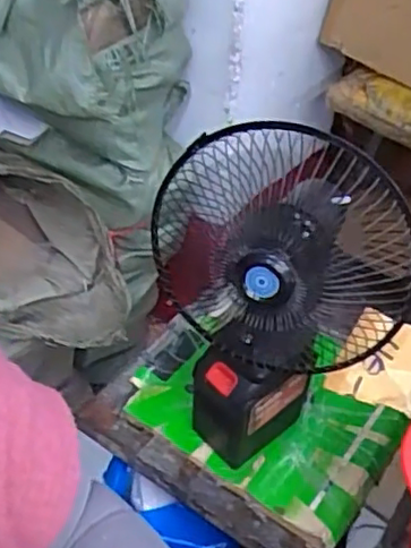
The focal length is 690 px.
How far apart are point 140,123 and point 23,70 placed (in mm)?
203

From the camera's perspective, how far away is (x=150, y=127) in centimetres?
118.2

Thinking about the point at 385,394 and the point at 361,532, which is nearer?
the point at 385,394

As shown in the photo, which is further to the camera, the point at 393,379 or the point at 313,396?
the point at 313,396

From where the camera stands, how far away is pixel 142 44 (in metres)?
1.06

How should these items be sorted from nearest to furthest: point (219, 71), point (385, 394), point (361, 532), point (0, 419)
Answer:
point (0, 419)
point (385, 394)
point (219, 71)
point (361, 532)

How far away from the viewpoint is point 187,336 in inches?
34.47

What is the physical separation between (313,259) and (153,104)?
2.242 ft

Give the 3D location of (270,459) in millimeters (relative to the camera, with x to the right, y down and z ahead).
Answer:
(71, 203, 758)

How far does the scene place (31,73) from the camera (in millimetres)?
1068

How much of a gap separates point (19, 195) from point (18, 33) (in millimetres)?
359

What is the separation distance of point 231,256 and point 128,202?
2.519 feet

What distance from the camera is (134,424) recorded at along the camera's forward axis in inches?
30.90

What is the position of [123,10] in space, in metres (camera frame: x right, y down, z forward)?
(-0.120, -0.387, 1.025)

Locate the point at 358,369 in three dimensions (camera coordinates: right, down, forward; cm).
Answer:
(12.5, 7.8, 56.7)

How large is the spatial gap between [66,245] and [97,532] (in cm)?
92.9

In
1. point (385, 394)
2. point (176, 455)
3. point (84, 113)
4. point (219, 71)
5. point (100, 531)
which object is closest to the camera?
point (100, 531)

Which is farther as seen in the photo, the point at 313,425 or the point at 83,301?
the point at 83,301

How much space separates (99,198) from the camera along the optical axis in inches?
49.98

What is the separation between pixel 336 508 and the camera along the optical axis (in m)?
0.71

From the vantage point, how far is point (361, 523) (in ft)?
4.55

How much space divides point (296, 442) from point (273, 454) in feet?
0.11

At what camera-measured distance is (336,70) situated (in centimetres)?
144.1
